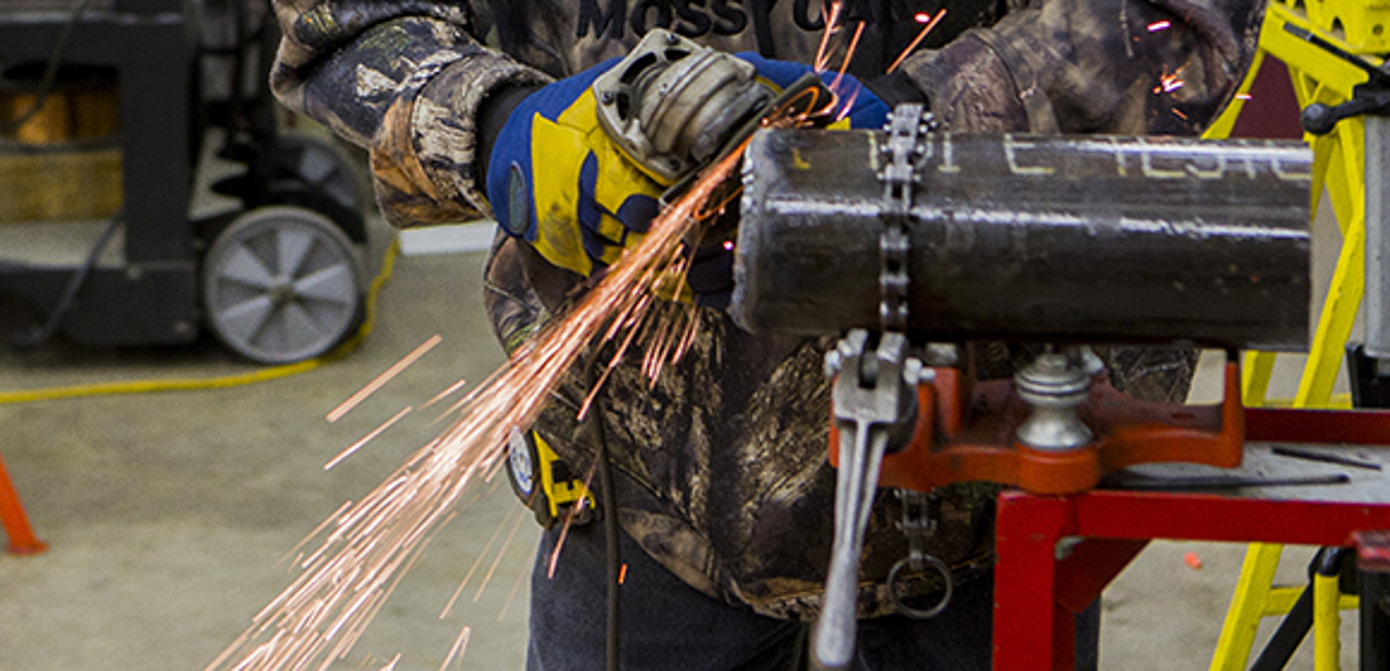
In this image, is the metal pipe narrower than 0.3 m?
Yes.
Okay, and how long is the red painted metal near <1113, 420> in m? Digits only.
0.33
